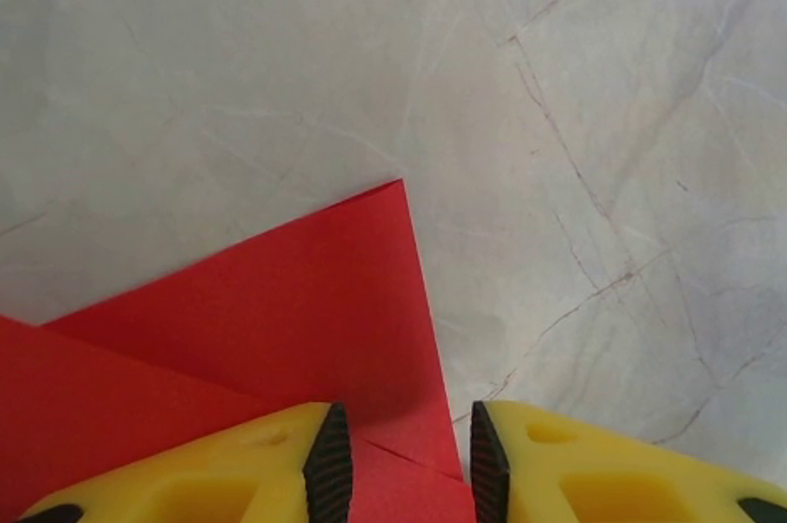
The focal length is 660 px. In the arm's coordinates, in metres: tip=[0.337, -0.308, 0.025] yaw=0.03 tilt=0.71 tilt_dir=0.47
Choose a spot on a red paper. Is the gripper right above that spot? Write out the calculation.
Red paper: pixel (306, 312)
Spot straight below the gripper: (382, 418)
Offset right in the picture ≈ -0.012 m
Offset up in the picture ≈ 0.019 m
Picture right, in the arm's axes = (cos(yaw), sin(yaw)) = (cos(0.03), sin(0.03)) = (1.000, 0.030)
Picture up, in the arm's axes = (-sin(yaw), cos(yaw)) = (-0.030, 1.000)
Move = offset right × picture right + offset up × picture up = -0.012 × (1.000, 0.030) + 0.019 × (-0.030, 1.000) = (-0.013, 0.019) m
New position = tip + move = (0.337, -0.308) + (-0.013, 0.019) = (0.324, -0.289) m
Distance to move = √((-0.013)² + 0.019²) = 0.023 m
Lined up (within 0.02 m)? 0.023 ≥ 0.02, so no
